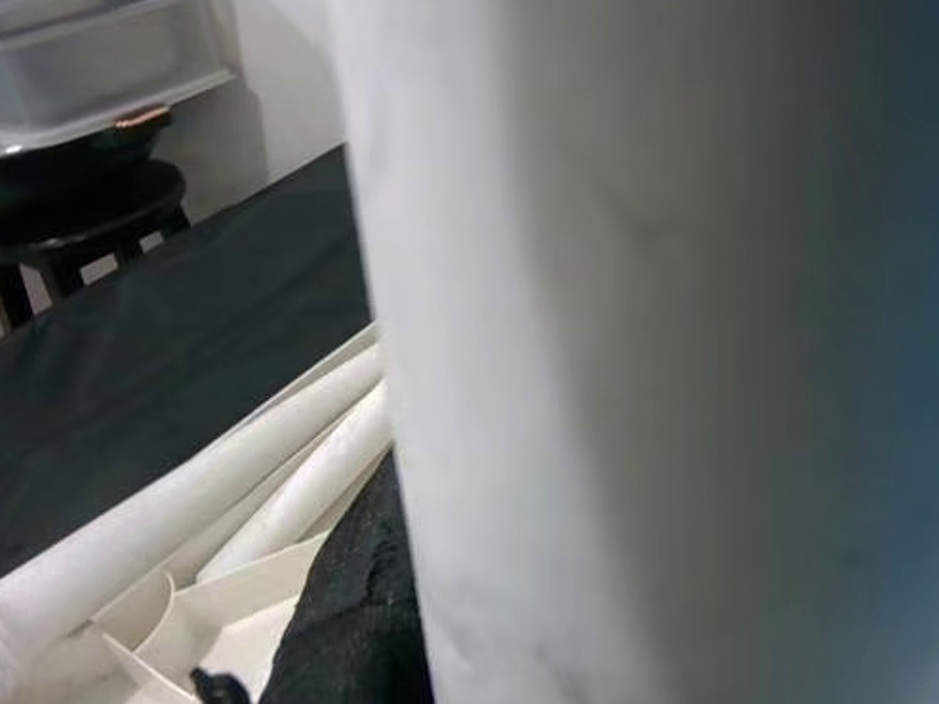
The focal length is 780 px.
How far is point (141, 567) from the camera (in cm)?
35.6
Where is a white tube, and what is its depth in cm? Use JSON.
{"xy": [360, 438], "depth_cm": 44.1}
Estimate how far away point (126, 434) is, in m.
0.509
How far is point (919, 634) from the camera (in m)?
0.061
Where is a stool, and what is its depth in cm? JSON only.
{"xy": [59, 234], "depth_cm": 85.8}
